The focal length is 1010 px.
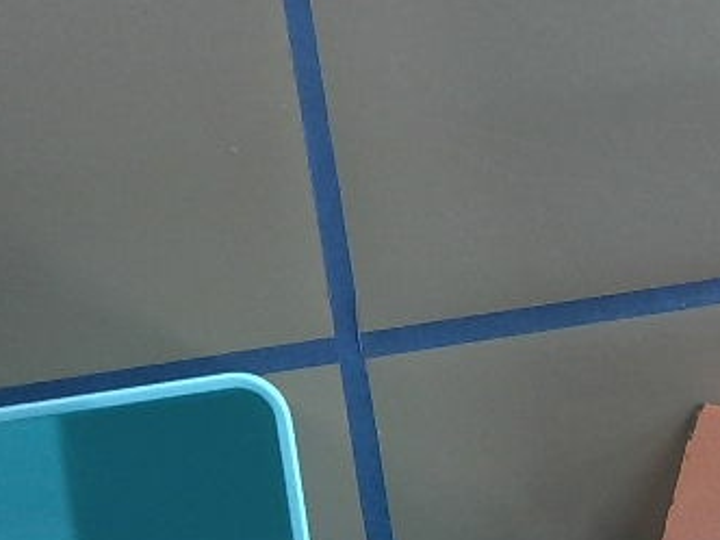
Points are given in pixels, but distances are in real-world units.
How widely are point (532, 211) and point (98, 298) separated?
164 millimetres

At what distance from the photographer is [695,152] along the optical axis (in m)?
0.382

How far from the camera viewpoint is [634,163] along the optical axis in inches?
14.99

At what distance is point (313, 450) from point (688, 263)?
157 millimetres

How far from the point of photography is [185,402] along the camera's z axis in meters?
0.371

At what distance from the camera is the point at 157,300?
37.3 cm

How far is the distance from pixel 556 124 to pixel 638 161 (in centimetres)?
3.4

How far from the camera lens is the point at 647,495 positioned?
14.74 inches

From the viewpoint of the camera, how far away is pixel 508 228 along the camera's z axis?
1.241 feet

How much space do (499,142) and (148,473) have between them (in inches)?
7.06

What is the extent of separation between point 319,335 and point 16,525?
0.428ft

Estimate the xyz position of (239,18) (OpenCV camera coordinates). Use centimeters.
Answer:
(-4.5, -9.4, 38.0)

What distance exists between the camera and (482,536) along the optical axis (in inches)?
14.65

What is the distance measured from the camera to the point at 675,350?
37.7 centimetres

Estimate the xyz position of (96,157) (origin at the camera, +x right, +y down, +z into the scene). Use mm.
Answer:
(-97, -42, 375)

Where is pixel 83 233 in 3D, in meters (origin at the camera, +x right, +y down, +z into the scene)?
(-0.102, -0.014, 0.374)

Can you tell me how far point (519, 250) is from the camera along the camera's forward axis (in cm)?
37.8

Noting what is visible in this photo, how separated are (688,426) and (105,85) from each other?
252mm
